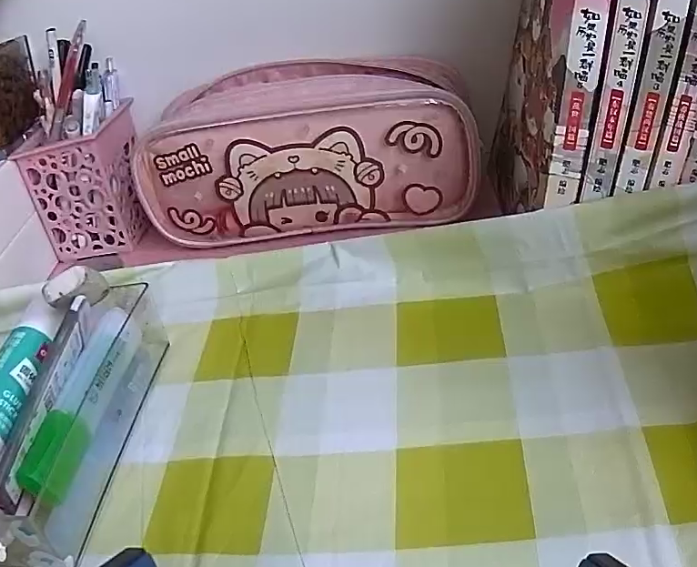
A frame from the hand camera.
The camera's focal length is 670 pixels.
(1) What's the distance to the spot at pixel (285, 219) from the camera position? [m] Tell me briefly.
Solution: The distance between the lens and the spot at pixel (285, 219) is 0.453 metres.
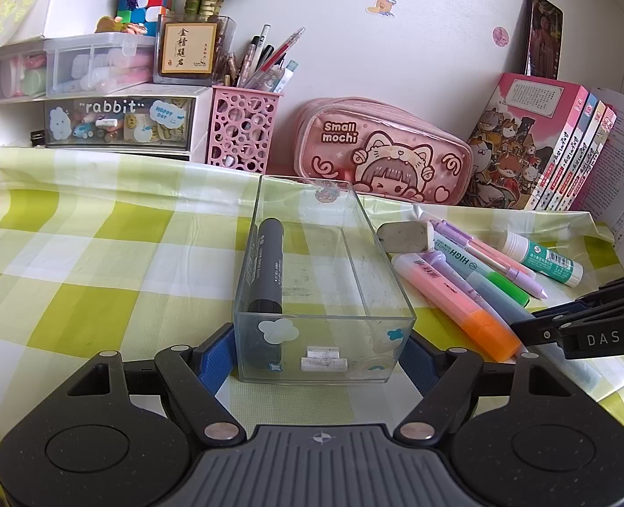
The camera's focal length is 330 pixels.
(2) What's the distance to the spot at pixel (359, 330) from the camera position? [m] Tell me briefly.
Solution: The distance between the lens and the spot at pixel (359, 330) is 0.119 metres.
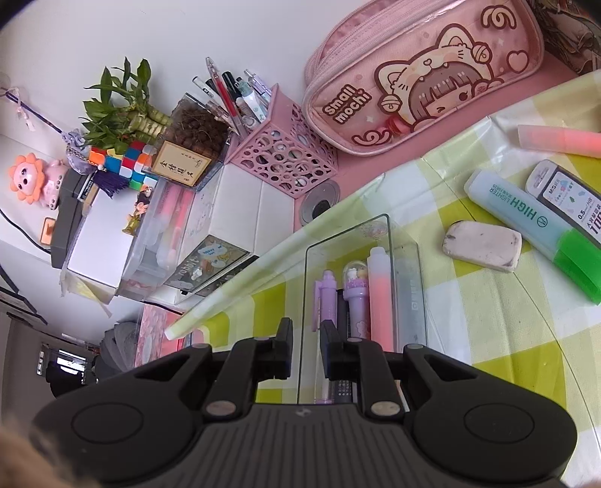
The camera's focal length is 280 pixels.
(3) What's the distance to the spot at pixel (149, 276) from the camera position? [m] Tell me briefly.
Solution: The distance between the lens and the spot at pixel (149, 276) is 0.291 metres.
